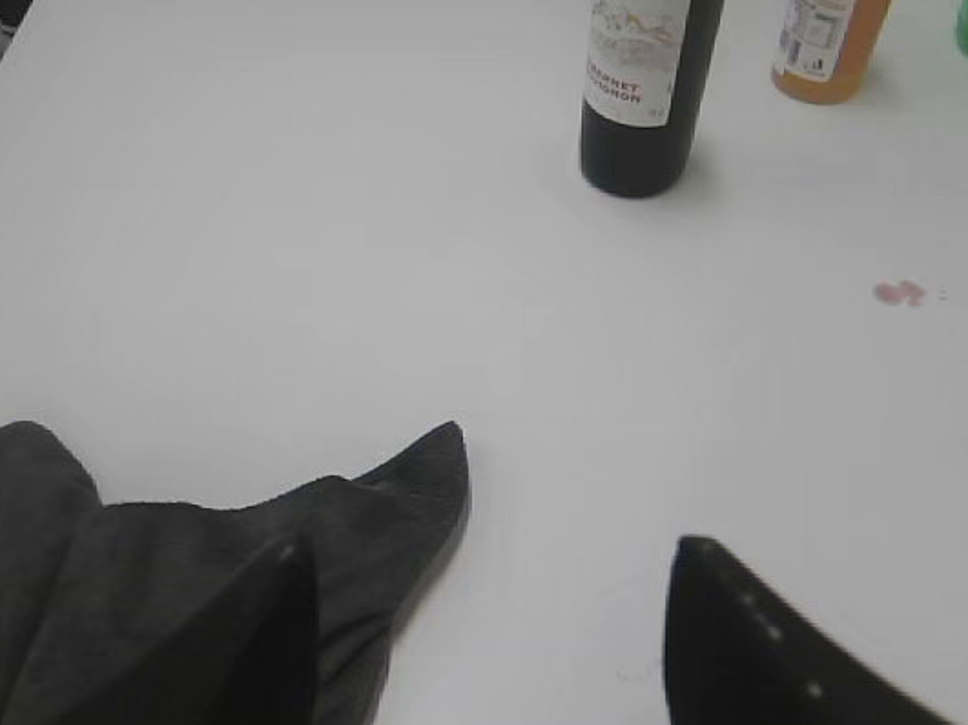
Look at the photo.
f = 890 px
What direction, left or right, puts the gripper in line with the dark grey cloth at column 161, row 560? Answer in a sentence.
With respect to the fingers, the dark grey cloth at column 161, row 560 is located on the left.
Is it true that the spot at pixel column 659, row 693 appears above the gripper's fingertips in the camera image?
No.
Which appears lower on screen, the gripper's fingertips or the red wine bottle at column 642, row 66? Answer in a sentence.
In the photo, the gripper's fingertips appear lower than the red wine bottle at column 642, row 66.
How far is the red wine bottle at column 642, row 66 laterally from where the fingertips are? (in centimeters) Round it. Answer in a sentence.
The lateral move that lines the hand up with the red wine bottle at column 642, row 66 is 7 centimeters to the right.
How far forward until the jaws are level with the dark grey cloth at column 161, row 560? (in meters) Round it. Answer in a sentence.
The remaining forward travel before the fingers are even with the dark grey cloth at column 161, row 560 is 0.16 meters.
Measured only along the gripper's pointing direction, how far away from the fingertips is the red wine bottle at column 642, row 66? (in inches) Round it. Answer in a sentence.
Depth-wise, along the approach, the red wine bottle at column 642, row 66 lies in front of the fingers by 12 inches.
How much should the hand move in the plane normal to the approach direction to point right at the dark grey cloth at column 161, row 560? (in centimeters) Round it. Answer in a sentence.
The in-plane displacement from the gripper axis to the dark grey cloth at column 161, row 560 amounts to 11 centimeters to the left and 9 centimeters down.
